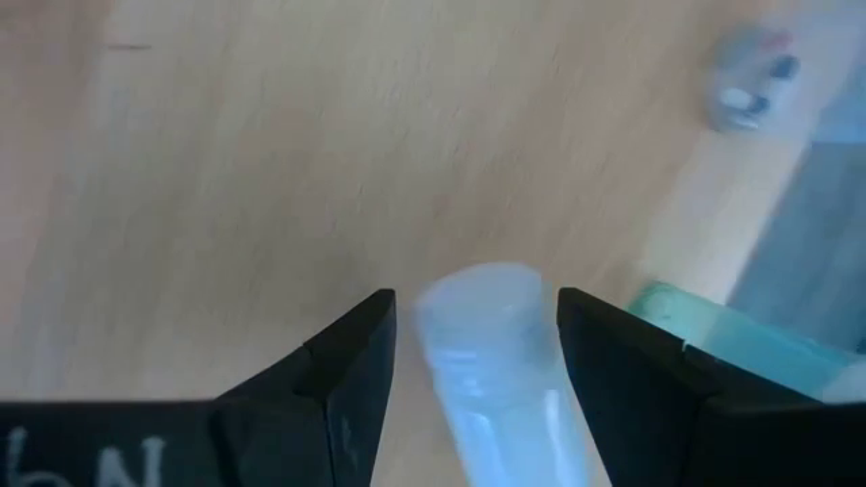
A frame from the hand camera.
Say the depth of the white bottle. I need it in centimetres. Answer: Roughly 12.3 cm
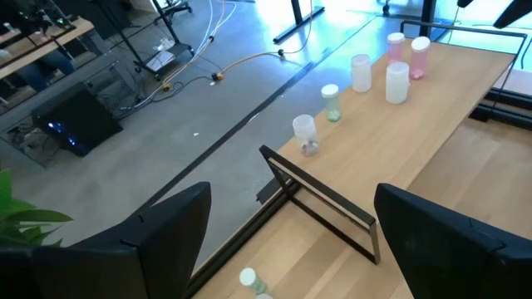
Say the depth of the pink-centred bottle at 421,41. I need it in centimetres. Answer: Roughly 43.1 cm
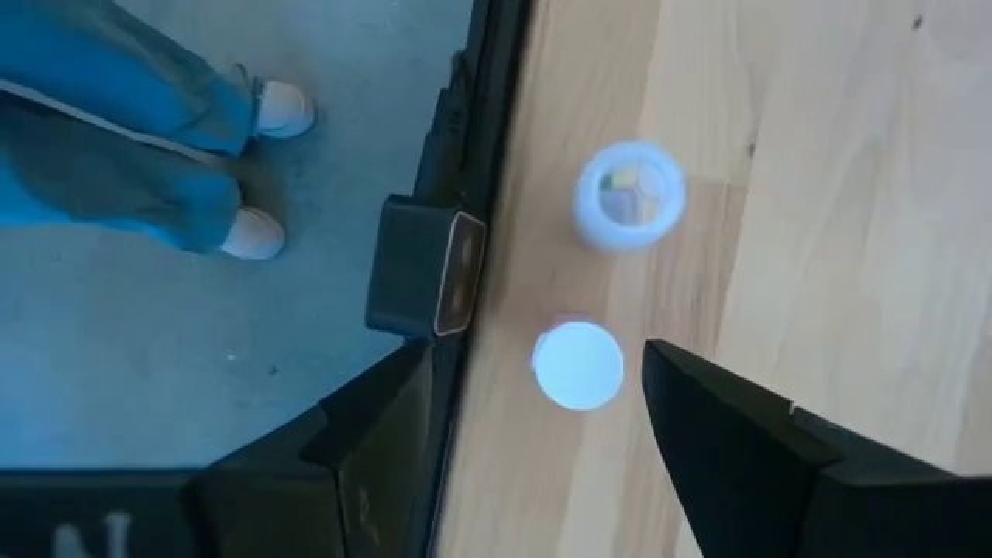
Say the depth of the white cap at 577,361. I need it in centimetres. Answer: Roughly 14.6 cm
